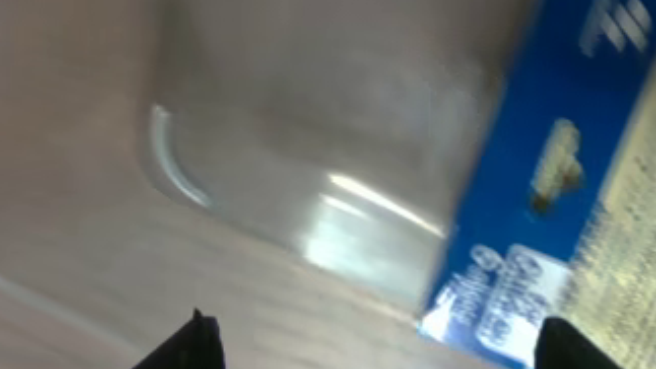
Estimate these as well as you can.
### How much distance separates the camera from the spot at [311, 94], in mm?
The camera is 190 mm from the spot at [311, 94].

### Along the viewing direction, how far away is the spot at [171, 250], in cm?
Maybe 21.2 cm.

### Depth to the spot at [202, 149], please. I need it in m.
Maybe 0.203 m.

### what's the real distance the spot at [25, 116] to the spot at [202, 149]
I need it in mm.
Best guess: 63 mm.

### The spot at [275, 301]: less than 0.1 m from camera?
no

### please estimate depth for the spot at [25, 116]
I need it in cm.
About 21.9 cm from the camera.

